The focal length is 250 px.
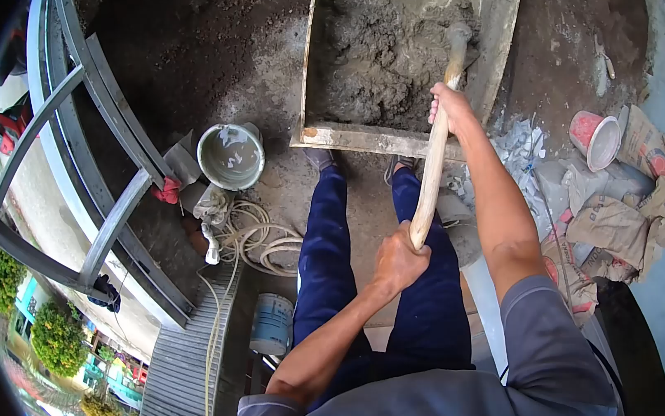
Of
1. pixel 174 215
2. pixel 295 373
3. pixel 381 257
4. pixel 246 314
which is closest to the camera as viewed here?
pixel 295 373

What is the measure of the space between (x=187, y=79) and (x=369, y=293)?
2.919 feet

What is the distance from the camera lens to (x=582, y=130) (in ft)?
2.086

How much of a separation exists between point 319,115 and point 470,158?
44.1 cm

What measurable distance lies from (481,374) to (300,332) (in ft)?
1.256

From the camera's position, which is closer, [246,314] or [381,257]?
[381,257]

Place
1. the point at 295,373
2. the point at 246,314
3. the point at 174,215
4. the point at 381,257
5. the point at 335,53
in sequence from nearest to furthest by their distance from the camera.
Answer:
the point at 295,373 → the point at 381,257 → the point at 335,53 → the point at 174,215 → the point at 246,314

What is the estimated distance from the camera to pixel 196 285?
45.72 inches

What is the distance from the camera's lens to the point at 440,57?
567 millimetres

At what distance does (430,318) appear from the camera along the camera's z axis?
465mm

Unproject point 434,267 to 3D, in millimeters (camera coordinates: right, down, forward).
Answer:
(232, 137, 536)

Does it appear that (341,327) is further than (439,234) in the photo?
No

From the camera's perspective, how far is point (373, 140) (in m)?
0.599

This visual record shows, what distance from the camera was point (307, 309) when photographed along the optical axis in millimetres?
545

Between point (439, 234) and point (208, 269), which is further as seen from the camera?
point (208, 269)

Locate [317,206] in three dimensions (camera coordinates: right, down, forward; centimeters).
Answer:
(-4.5, -0.4, 77.4)

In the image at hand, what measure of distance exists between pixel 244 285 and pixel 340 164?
2.720 ft

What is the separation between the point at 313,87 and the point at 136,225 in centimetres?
84.4

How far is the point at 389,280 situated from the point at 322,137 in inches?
14.70

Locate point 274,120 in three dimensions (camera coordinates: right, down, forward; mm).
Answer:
(-213, -314, 864)

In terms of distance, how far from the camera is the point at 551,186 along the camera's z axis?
0.745 meters

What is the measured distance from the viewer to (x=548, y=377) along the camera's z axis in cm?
12.2

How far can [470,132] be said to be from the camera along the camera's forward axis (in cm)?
38.8
